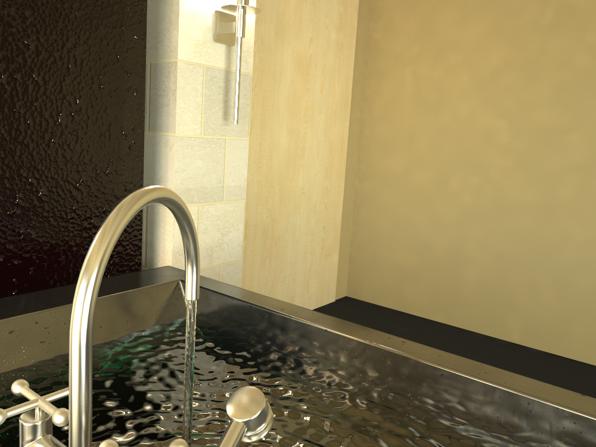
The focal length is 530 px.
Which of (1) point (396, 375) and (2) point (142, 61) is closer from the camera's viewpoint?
(1) point (396, 375)

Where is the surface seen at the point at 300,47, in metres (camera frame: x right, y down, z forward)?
(0.02, -1.11, 3.33)

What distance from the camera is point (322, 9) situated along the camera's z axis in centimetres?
345

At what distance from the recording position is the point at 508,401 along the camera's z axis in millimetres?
1175

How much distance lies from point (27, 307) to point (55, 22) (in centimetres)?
98

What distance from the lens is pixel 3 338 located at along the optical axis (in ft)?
4.45

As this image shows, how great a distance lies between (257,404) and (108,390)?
0.81m

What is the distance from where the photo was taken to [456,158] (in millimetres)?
3625

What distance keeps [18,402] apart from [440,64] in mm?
3282

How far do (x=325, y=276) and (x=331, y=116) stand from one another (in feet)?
3.89

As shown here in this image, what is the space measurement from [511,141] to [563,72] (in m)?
0.50

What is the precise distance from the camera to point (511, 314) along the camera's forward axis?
3.50 meters

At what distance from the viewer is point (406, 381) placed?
132 cm

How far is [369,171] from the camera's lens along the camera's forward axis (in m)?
4.05

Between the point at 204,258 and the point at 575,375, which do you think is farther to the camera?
the point at 575,375

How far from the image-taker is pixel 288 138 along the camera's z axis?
3378 mm

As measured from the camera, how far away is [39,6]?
5.72ft

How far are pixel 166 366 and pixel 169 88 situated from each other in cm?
128

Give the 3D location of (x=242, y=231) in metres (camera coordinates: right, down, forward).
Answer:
(-0.28, 0.04, 2.68)

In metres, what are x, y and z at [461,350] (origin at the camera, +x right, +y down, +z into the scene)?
(1.02, 0.80, 3.32)

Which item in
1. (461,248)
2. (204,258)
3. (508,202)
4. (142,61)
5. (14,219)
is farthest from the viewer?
(461,248)

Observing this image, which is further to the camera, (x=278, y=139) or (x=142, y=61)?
(x=278, y=139)

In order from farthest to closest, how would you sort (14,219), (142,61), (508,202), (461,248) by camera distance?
(461,248) > (508,202) > (142,61) > (14,219)
